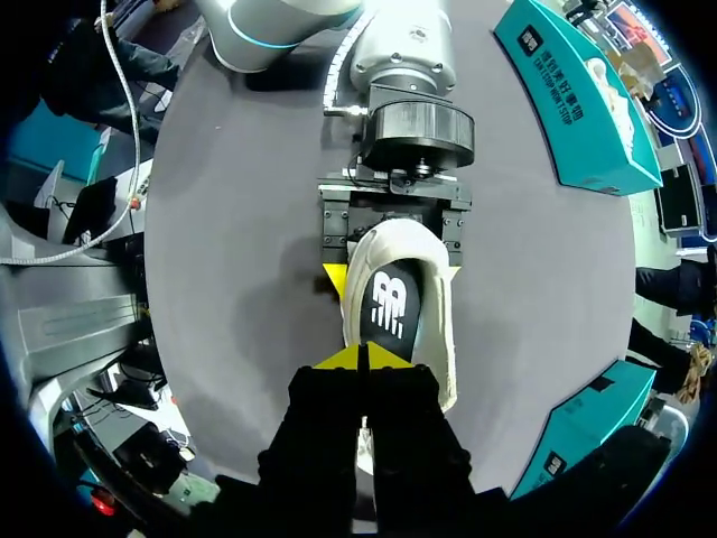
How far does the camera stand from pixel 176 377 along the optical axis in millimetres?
221

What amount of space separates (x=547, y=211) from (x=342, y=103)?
0.302m

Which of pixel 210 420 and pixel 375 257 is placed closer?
pixel 375 257

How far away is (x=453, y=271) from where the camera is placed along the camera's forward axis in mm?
206

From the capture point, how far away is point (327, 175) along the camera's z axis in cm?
18.4

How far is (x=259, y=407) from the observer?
0.229 metres

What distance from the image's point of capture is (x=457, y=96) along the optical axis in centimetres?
25.5

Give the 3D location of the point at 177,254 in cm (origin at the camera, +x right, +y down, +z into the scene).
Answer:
(-22.9, -0.4, 22.6)

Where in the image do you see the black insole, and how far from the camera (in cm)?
[392,306], 20.3 cm

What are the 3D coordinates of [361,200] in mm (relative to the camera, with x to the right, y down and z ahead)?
(-2, -60, 241)

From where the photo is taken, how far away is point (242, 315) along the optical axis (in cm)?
23.1

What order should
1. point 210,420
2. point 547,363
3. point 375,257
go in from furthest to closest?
point 547,363, point 210,420, point 375,257

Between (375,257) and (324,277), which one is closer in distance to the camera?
(375,257)

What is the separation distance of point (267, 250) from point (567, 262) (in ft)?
1.350

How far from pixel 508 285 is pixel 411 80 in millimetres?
248

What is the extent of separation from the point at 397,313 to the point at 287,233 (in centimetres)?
13.5

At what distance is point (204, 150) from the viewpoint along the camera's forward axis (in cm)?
23.1

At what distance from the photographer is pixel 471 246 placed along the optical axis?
0.250 metres
